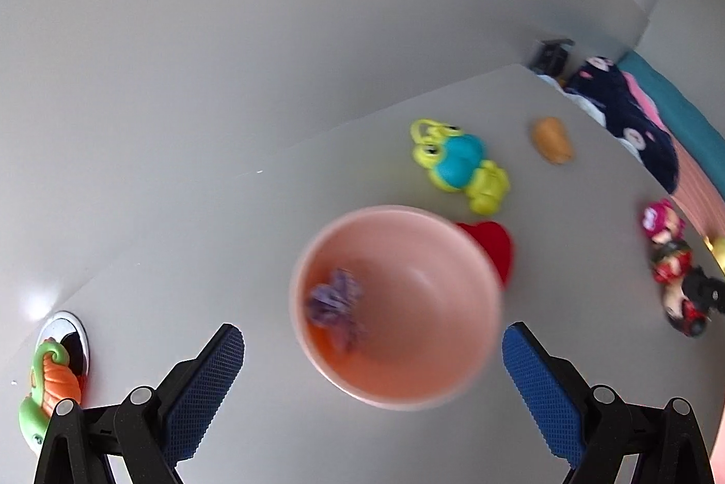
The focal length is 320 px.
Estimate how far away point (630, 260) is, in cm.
21.9
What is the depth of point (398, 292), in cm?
16.4
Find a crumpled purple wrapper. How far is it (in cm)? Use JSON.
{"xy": [337, 302], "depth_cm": 14.1}
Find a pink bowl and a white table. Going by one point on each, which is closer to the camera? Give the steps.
Pink bowl: pixel (424, 289), depth ~ 16.4 cm
White table: pixel (322, 475), depth ~ 12.6 cm
Compare the depths: 12.6 < 16.4
Closer: white table
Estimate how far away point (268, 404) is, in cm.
14.0
